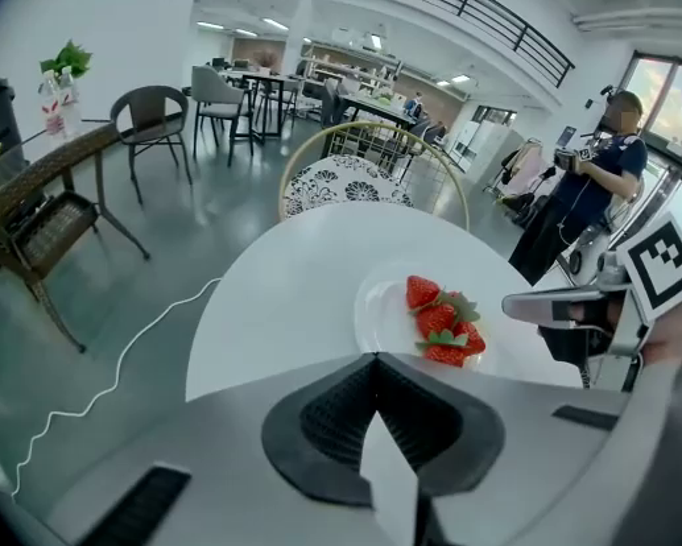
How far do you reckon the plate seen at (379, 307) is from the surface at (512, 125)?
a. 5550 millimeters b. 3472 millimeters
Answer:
a.
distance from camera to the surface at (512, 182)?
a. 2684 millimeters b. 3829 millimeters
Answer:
a.
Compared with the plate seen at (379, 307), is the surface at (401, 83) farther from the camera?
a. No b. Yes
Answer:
b.
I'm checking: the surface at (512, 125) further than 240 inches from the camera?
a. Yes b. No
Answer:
b.
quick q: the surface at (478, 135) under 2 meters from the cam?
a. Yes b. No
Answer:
b.
